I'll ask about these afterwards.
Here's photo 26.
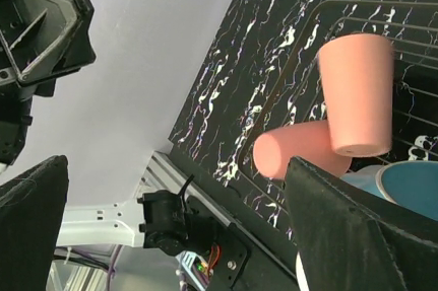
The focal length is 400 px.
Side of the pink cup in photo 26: right.
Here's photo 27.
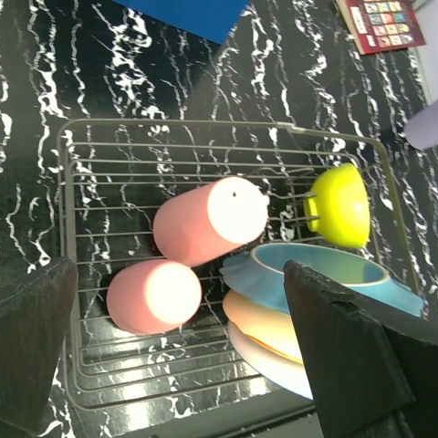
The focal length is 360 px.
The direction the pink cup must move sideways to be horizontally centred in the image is right.
